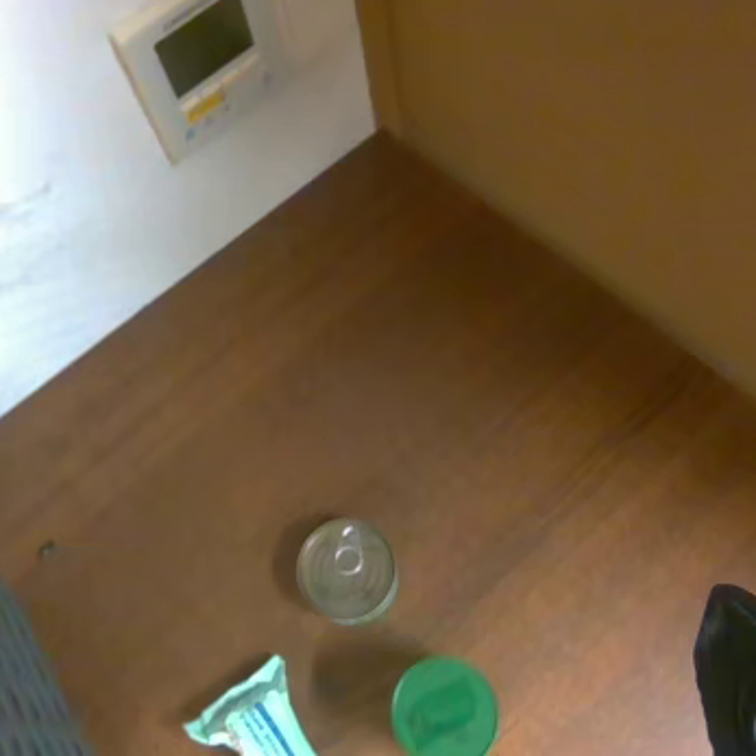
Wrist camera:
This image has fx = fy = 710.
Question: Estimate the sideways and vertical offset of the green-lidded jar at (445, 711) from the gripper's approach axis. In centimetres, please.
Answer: 6.3 cm right / 30.4 cm down

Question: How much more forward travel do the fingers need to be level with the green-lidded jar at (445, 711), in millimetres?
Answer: around 233 mm

